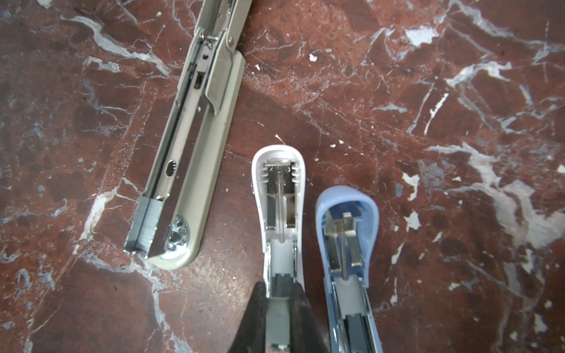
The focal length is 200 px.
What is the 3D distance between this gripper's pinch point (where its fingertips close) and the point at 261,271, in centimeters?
3.9

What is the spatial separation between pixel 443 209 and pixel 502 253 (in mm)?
38

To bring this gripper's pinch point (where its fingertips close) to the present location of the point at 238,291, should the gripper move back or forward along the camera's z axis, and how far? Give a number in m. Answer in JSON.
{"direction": "forward", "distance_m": 0.037}

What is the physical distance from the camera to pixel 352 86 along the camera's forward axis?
143 millimetres

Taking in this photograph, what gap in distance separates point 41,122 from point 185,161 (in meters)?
0.153

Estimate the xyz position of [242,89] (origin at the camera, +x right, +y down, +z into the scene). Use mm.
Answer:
(-25, -63, 152)

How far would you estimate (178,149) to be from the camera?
0.119m

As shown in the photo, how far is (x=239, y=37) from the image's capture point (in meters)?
0.144

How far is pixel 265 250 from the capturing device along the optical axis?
0.114 m

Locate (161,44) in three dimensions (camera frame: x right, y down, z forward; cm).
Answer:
(-9.5, -10.4, 16.6)

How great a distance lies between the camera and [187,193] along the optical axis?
133mm

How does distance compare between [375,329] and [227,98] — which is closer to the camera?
[375,329]

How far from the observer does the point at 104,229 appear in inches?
5.81

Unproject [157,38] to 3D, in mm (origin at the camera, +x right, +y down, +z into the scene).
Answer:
(-99, -109, 167)

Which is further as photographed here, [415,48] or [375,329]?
[415,48]

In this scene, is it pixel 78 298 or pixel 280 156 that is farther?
pixel 78 298

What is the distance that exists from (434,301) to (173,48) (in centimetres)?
25.1

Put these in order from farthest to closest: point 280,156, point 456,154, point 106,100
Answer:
point 106,100
point 456,154
point 280,156

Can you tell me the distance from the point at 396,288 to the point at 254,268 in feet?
0.293

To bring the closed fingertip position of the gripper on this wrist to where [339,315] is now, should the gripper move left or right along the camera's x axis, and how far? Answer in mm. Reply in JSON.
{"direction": "right", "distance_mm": 36}

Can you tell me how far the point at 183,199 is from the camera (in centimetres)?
13.3

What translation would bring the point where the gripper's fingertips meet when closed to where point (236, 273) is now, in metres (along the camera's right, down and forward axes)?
(-0.025, 0.010, 0.039)

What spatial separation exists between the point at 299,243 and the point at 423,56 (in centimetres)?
15.0

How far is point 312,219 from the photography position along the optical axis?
13.3 cm

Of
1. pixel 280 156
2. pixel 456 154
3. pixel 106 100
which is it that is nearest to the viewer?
pixel 280 156

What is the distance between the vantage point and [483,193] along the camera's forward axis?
0.409 ft

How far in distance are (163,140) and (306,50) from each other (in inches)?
4.68
